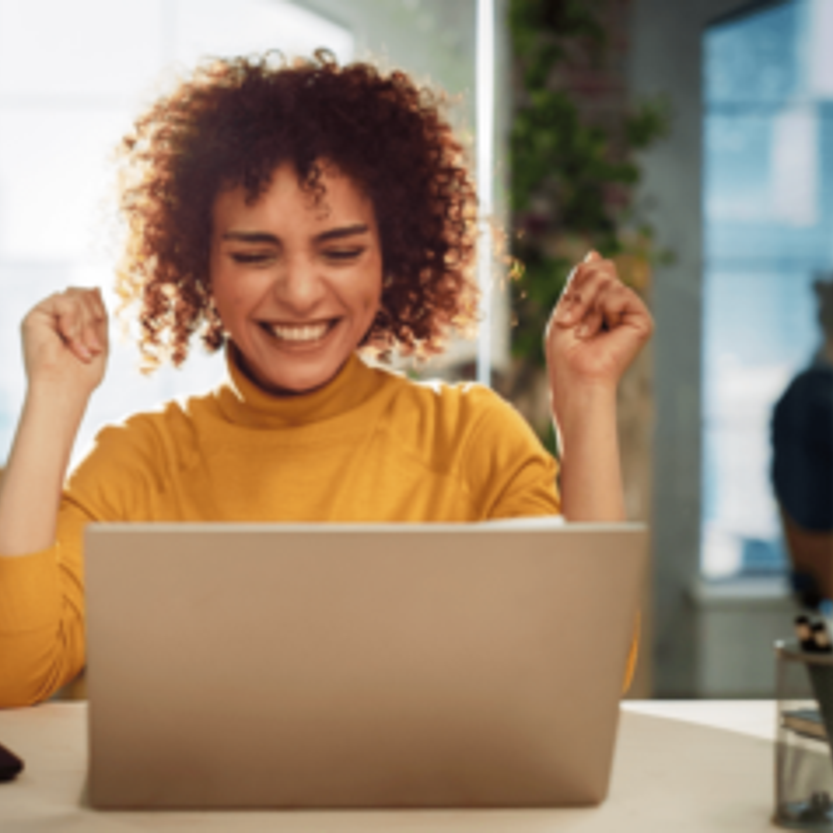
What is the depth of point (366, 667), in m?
0.80
